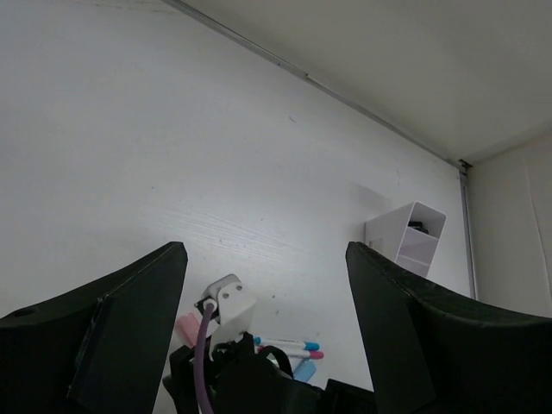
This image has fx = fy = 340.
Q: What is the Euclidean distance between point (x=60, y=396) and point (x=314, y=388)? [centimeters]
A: Somewhere around 26.7 cm.
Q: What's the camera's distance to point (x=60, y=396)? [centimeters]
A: Approximately 6.8 cm.
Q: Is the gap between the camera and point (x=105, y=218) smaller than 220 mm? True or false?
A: False.
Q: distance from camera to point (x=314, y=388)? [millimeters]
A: That's 295 mm.
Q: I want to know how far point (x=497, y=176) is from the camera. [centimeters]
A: Roughly 95.6 cm.
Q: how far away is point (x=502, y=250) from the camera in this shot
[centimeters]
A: Estimated at 88.2 cm.
